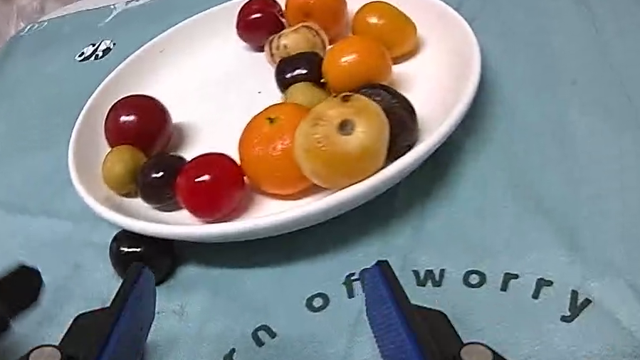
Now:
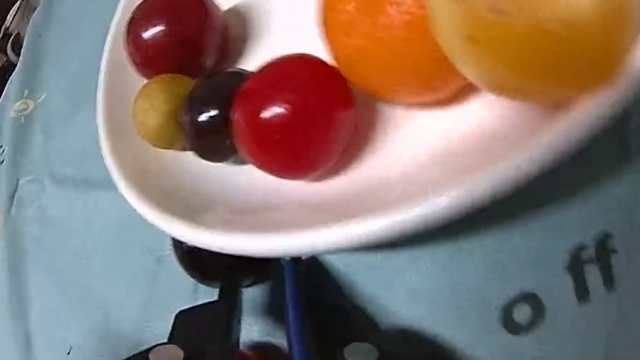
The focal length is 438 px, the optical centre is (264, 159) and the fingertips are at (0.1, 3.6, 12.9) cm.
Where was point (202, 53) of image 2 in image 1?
[156, 140]
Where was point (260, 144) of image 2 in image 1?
[191, 196]
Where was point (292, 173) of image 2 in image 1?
[206, 214]
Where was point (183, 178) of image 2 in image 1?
[132, 209]
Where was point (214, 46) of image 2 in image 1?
[163, 140]
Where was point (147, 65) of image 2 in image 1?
[115, 138]
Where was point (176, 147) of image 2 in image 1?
[127, 192]
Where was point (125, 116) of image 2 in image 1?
[91, 163]
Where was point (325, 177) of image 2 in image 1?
[223, 219]
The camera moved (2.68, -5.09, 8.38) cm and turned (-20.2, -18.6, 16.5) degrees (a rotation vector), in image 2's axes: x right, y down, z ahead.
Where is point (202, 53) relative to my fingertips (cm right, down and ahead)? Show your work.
In image 1: (156, 140)
Lens distortion: small
Without the rotation = (156, 140) rotated by (20.2, 18.6, -16.5) degrees = (273, -7)
Disparity in x = 273 - 202 = 71 px
Pixels from centre = 273 - 264 = 9 px
Depth = (focal length * move right - pixels from centre * move ahead) / disparity = (438 * 2.68 - 9 * 8.38) / 71 = (1173.84 - 75.42) / 71 = 1098.42 / 71 = 15.5 cm
Right of the camera = (x - centre x) * depth / focal length = (202 - 264) * 15.5 / 438 = -2.2 cm
Down from the camera = (y - centre y) * depth / focal length = (53 - 159) * 15.5 / 438 = -3.8 cm
Offset = (right, down, depth) - fingertips = (-2.2, -3.8, 15.5) - (0.1, 3.6, 12.9) = (-2.3, -7.4, 2.6) cm
Between the fingers? no
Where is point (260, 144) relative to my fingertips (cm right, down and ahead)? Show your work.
In image 1: (191, 196)
Lens distortion: small
Without the rotation = (191, 196) rotated by (20.2, 18.6, -16.5) degrees = (325, 38)
Disparity in y = 38 - 144 = -106 px
Pixels from centre = 38 - 159 = -121 px
Depth = (focal length * move down - pixels from centre * move ahead) / disparity = (438 * (-5.09) - (-121) * 8.38) / (-106) = (-2229.42 - (-1013.98)) / (-106) = -1215.44 / (-106) = 11.5 cm
Right of the camera = (x - centre x) * depth / focal length = (260 - 264) * 11.5 / 438 = -0.1 cm
Down from the camera = (y - centre y) * depth / focal length = (144 - 159) * 11.5 / 438 = -0.4 cm
Offset = (right, down, depth) - fingertips = (-0.1, -0.4, 11.5) - (0.1, 3.6, 12.9) = (-0.2, -4.0, -1.4) cm
Between the fingers? no
